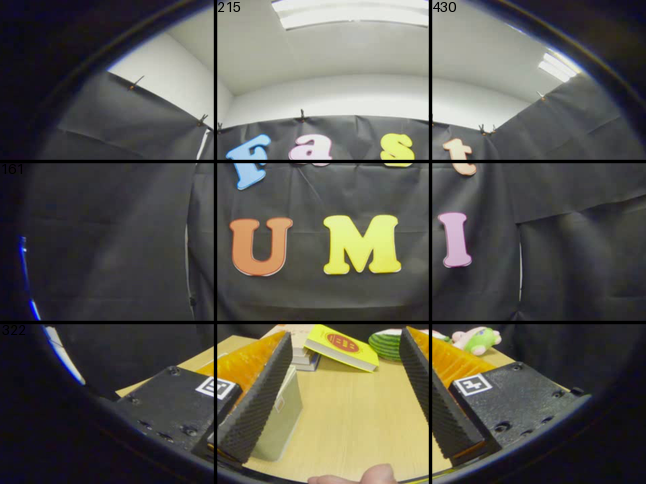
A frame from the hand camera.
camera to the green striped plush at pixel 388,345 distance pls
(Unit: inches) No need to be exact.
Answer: 26
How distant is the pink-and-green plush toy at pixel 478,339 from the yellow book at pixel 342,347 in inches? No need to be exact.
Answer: 18
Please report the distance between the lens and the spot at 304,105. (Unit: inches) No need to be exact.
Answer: 53
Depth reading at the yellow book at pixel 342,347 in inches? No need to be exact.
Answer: 25
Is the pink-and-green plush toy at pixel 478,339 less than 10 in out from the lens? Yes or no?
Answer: No
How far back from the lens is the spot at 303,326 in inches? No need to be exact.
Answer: 33
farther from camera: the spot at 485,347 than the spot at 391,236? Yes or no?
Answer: No
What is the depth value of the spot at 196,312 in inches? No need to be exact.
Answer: 40
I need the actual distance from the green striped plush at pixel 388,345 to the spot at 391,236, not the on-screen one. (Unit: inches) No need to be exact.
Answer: 22
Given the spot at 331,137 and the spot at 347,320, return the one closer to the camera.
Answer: spot at 347,320
